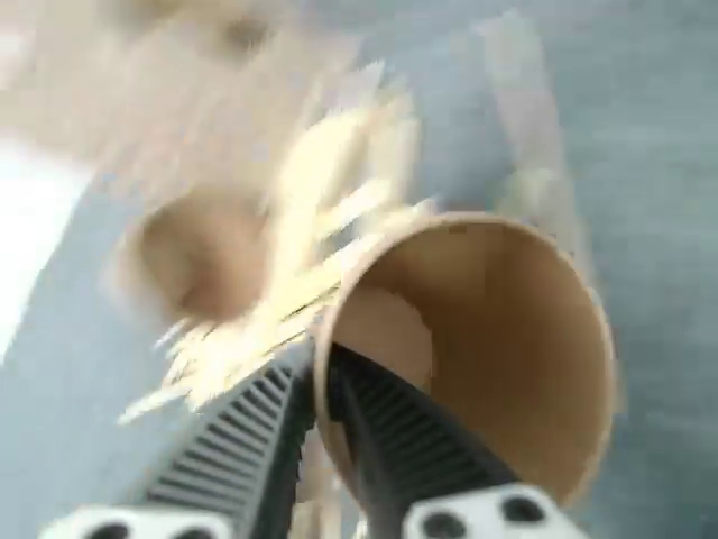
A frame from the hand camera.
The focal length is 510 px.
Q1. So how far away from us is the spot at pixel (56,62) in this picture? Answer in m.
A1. 0.203

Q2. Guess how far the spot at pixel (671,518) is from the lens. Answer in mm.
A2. 190

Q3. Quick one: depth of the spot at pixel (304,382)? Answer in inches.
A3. 4.6

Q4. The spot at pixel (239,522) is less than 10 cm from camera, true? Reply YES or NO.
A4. YES

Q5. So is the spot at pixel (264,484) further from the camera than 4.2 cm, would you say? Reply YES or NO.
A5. YES

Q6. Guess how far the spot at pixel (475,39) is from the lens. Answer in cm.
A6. 27.1

